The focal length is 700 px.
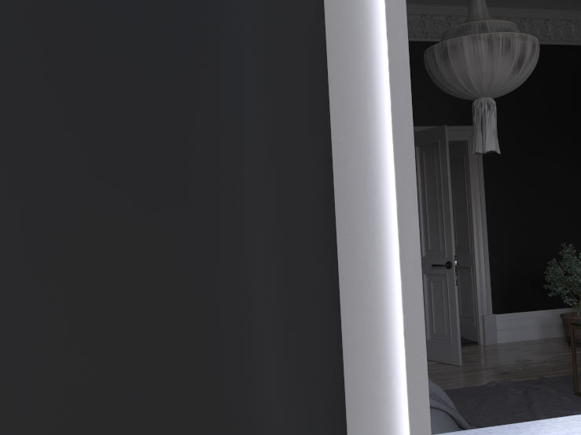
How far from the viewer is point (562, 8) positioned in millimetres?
8161

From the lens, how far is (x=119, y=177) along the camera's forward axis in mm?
1093

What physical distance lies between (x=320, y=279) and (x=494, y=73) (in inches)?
147

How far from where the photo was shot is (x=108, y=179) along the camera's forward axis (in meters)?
1.09

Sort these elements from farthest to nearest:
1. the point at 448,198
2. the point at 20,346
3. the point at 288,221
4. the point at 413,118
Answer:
1. the point at 413,118
2. the point at 448,198
3. the point at 288,221
4. the point at 20,346

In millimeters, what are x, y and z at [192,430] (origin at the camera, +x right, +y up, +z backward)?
(-153, -334, -1105)

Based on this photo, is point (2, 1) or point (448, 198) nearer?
point (2, 1)

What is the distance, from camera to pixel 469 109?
8.05 m

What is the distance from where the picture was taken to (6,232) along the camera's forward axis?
1053 millimetres

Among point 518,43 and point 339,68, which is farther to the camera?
point 518,43

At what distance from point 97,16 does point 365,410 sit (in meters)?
0.74

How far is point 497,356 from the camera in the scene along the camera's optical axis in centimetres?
718

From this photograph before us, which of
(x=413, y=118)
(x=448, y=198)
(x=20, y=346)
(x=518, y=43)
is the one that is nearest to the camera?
(x=20, y=346)

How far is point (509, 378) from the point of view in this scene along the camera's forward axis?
6.15 metres

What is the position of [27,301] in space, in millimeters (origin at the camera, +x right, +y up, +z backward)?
(-392, -126, -1057)

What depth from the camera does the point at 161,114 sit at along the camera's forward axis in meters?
1.11

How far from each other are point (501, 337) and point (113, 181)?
7545mm

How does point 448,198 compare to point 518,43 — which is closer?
point 518,43

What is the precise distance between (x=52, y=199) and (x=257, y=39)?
1.36 ft

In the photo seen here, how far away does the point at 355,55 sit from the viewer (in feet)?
3.40

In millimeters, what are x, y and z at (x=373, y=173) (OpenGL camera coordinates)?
(118, 62, -984)

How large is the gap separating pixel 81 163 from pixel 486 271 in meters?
7.40

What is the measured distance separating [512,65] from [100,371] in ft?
13.2
